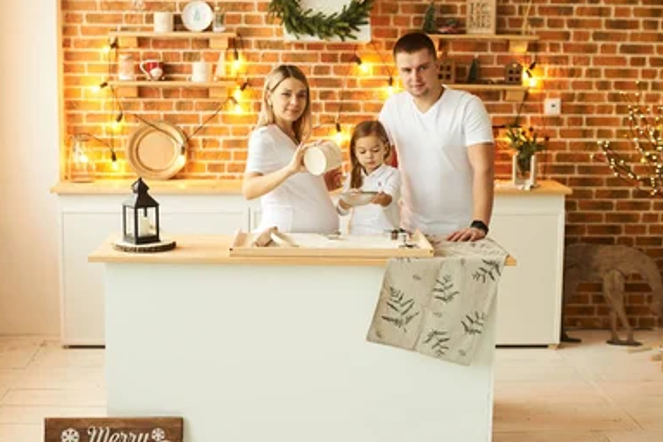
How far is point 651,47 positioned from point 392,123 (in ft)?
8.15

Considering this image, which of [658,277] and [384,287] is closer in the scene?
[384,287]

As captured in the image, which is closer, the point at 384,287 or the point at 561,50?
the point at 384,287

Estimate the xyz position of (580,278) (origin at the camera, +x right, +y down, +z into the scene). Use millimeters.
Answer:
(1418, 328, 5737)

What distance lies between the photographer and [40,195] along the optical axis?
5.70m

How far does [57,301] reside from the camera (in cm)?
581

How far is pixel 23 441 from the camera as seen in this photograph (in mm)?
4238

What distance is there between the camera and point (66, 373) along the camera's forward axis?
515 cm

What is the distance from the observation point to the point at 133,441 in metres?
3.60

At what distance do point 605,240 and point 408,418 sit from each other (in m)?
2.76

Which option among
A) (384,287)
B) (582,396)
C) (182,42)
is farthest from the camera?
(182,42)

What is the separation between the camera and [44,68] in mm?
5605

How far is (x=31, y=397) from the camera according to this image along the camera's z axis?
4.77m

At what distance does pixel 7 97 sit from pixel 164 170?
969 mm

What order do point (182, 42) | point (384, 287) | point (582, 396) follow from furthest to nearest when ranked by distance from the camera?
point (182, 42) → point (582, 396) → point (384, 287)

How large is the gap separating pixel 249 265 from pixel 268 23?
2559 mm

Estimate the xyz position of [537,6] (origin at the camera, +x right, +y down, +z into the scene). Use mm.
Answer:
(1207, -1258, 5846)

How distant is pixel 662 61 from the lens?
593 cm

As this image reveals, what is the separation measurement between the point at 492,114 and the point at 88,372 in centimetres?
272

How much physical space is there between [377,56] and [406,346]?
262 centimetres

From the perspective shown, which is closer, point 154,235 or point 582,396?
point 154,235

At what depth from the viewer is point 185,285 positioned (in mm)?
3606

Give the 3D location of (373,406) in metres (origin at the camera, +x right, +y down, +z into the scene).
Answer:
(0.15, 0.68, 3.70)
